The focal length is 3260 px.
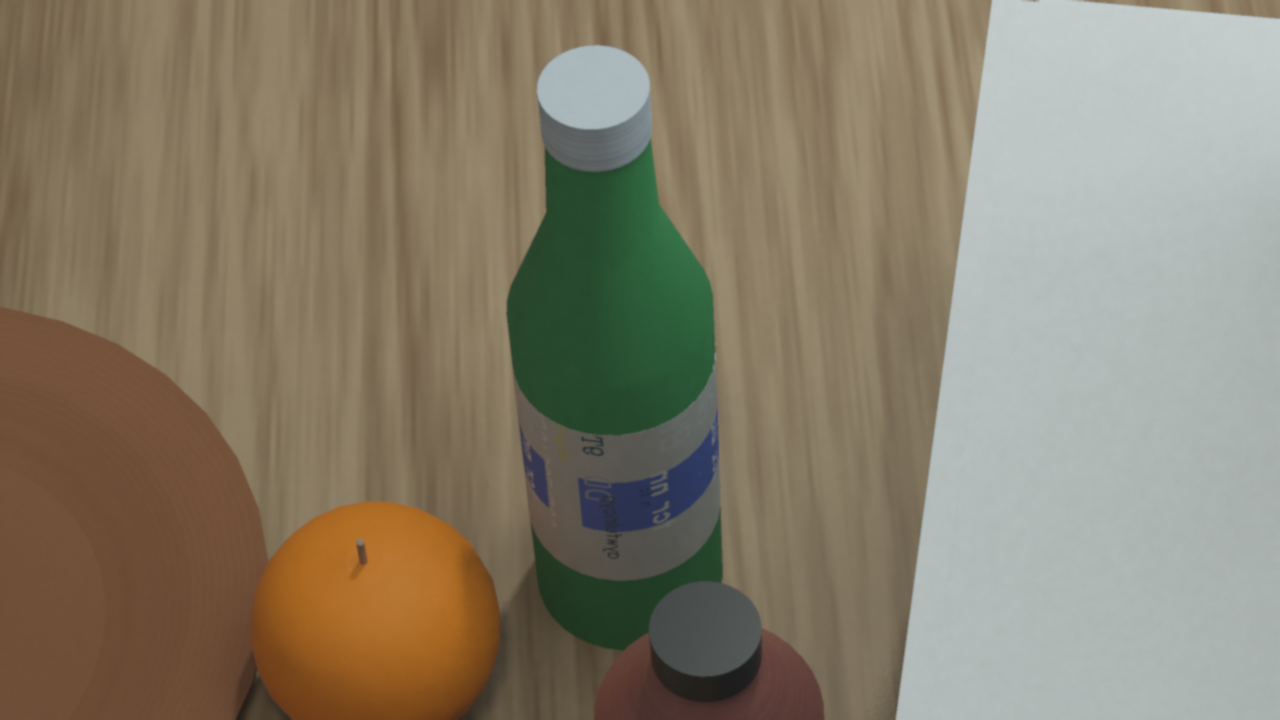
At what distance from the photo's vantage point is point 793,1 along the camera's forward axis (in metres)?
1.20

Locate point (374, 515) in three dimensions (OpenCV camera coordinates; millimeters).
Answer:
(-80, 47, 987)

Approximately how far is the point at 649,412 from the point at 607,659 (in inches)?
4.90

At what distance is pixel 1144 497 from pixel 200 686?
0.35m

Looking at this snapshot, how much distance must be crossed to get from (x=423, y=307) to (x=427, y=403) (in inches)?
1.63

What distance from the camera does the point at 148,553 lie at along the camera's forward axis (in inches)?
41.41

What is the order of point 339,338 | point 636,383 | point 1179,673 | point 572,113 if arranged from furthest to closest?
point 339,338, point 636,383, point 572,113, point 1179,673

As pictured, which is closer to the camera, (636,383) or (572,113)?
(572,113)

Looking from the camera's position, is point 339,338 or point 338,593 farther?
point 339,338

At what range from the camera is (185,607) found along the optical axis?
1.04 meters

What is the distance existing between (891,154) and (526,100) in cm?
13.4

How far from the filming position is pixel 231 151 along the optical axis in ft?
3.83

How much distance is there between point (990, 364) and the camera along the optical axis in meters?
0.82

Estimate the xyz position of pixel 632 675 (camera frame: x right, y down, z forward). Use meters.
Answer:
(-0.002, 0.086, 0.890)

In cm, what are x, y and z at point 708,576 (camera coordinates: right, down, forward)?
(2.2, 6.8, 102.5)

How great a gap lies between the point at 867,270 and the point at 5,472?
299 mm

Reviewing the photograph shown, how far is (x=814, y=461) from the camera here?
1075 mm

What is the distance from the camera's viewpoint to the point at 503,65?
1.19m

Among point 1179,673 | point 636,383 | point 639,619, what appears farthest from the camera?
point 639,619

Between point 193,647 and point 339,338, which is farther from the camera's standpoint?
point 339,338

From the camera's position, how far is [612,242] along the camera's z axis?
896 millimetres

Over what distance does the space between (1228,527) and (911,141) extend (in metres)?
0.40

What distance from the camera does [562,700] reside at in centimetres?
102.3
